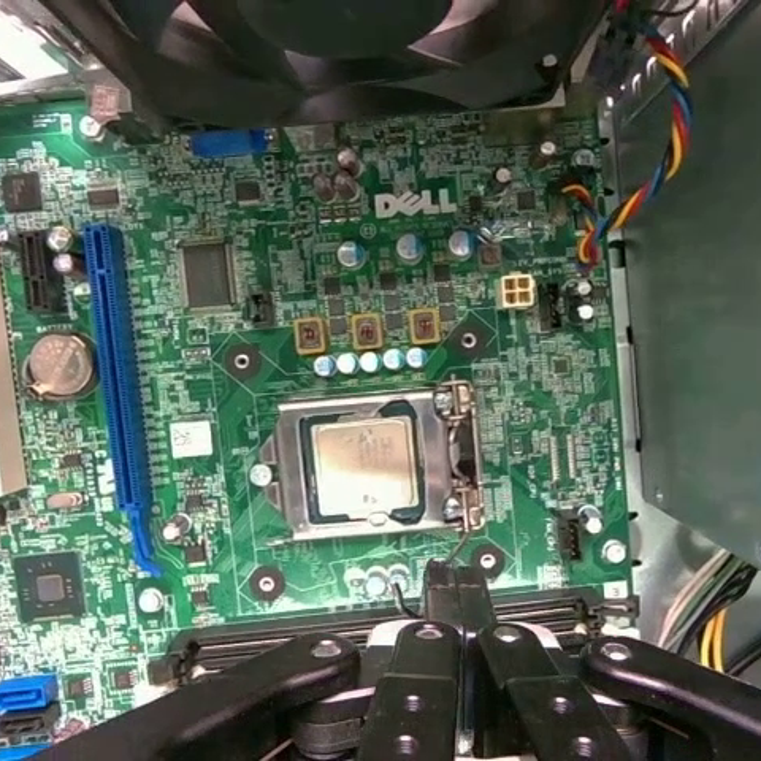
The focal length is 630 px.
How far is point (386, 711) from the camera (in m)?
0.085
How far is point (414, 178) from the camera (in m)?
0.207
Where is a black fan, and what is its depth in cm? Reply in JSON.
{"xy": [210, 62], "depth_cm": 13.6}
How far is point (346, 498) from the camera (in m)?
0.206
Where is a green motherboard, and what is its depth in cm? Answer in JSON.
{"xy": [347, 281], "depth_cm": 20.8}
